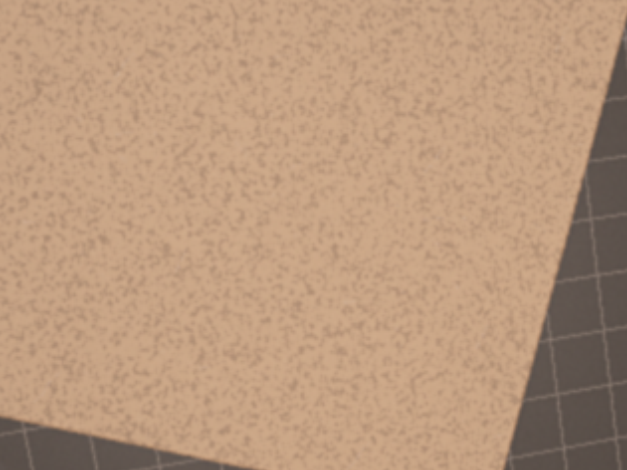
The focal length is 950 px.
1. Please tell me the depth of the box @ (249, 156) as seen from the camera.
Looks like 27.3 centimetres.
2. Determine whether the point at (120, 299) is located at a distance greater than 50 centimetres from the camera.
Nope
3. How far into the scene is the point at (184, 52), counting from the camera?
It's 27.2 centimetres away.
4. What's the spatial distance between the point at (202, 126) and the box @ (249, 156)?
1.5 centimetres
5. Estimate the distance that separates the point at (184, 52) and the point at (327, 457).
My estimate is 12.1 centimetres.
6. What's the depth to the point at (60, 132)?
27.0 centimetres, roughly.
